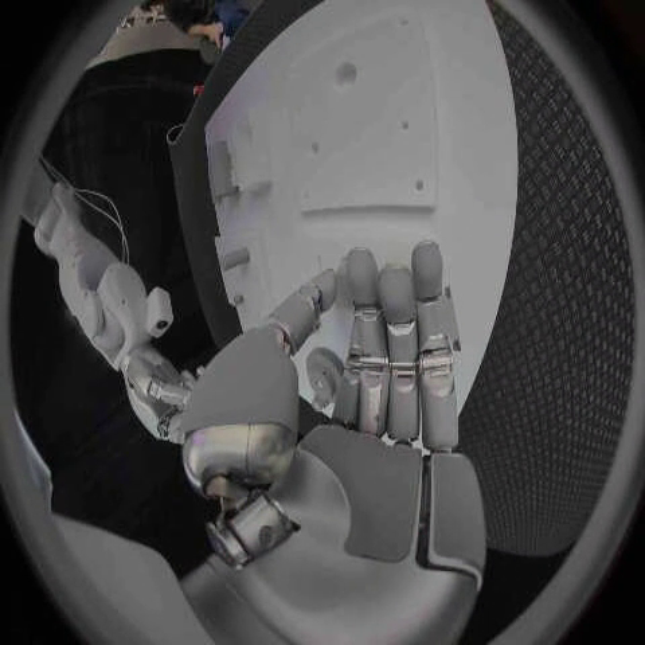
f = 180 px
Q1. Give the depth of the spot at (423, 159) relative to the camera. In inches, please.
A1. 3

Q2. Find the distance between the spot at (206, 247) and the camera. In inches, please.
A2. 14

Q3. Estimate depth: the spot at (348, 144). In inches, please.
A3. 4

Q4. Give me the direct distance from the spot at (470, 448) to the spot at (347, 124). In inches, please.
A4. 10

